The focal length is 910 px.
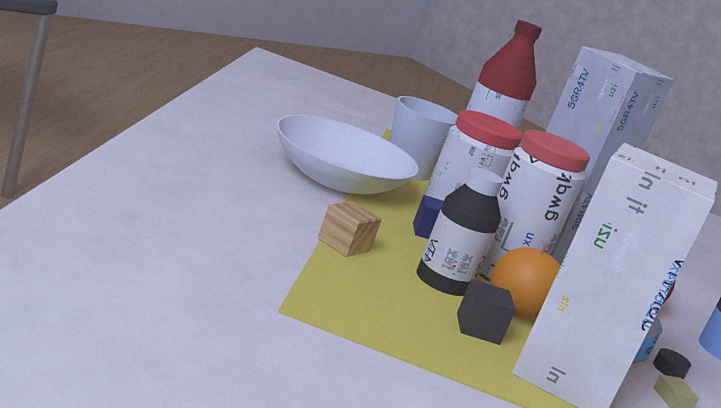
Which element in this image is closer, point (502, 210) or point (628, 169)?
point (628, 169)

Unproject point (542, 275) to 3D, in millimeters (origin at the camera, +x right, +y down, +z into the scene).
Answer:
(154, 61, 769)

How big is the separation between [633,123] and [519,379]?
1.025 feet

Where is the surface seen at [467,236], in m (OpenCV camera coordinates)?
(0.091, 0.028, 0.778)

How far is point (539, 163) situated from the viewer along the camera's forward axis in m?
0.809

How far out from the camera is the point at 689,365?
2.632ft

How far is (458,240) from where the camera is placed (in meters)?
0.780

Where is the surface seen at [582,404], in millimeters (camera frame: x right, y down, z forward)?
(167, 151, 683)

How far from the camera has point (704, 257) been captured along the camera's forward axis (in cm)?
117.4

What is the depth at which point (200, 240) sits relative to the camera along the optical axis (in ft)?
2.426

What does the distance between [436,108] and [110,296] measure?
57.4cm

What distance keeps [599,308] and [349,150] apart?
1.422ft

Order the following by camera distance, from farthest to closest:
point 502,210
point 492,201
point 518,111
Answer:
point 518,111, point 502,210, point 492,201

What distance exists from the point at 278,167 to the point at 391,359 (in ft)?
1.130

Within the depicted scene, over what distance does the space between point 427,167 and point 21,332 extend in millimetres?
596

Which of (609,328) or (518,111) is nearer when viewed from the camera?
(609,328)

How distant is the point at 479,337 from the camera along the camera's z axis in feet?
2.417

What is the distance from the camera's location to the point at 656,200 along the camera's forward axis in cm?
63.1

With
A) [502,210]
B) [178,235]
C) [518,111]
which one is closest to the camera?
[178,235]

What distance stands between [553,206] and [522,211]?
2.8cm

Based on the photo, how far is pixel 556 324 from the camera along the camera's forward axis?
2.224 ft

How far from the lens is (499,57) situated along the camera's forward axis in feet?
3.483

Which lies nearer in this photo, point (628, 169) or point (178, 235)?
point (628, 169)
